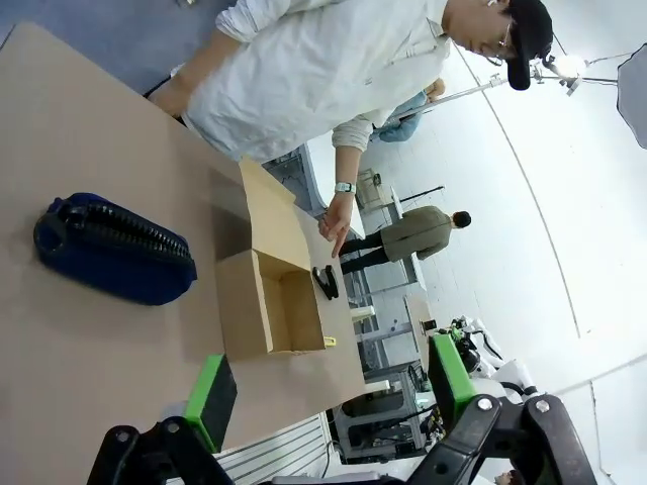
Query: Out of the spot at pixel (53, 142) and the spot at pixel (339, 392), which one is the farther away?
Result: Comparing how far the spot at pixel (53, 142) and the spot at pixel (339, 392) are from the camera, the farther is the spot at pixel (339, 392).
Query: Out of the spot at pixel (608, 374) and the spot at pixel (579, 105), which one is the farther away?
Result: Comparing how far the spot at pixel (608, 374) and the spot at pixel (579, 105) are from the camera, the farther is the spot at pixel (579, 105).
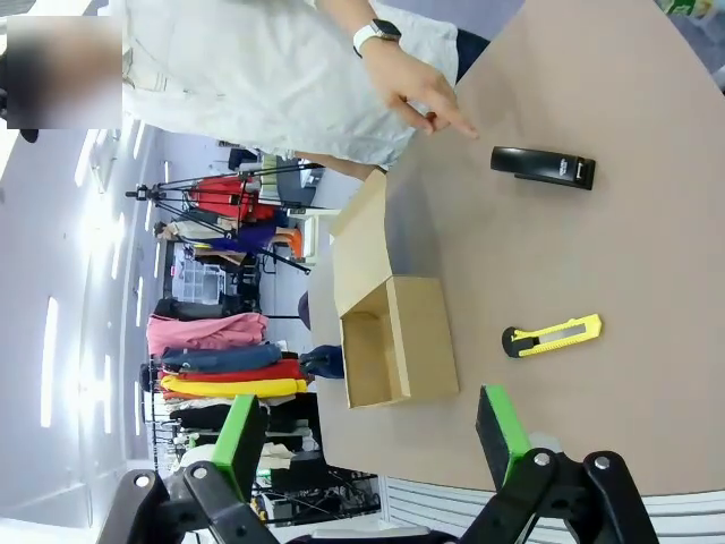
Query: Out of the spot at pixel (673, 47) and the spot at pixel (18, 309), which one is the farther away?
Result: Comparing how far the spot at pixel (673, 47) and the spot at pixel (18, 309) are from the camera, the farther is the spot at pixel (18, 309).
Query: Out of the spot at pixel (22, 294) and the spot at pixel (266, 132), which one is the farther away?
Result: Comparing how far the spot at pixel (22, 294) and the spot at pixel (266, 132) are from the camera, the farther is the spot at pixel (22, 294).
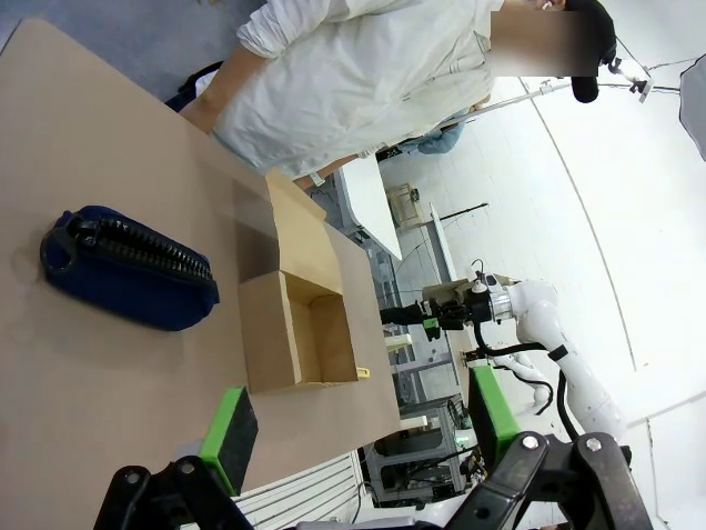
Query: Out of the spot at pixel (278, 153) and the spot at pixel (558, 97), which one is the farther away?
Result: Comparing how far the spot at pixel (278, 153) and the spot at pixel (558, 97) are from the camera, the farther is the spot at pixel (558, 97).
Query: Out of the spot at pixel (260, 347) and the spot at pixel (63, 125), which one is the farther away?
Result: Comparing how far the spot at pixel (260, 347) and the spot at pixel (63, 125) are from the camera, the farther is the spot at pixel (260, 347).
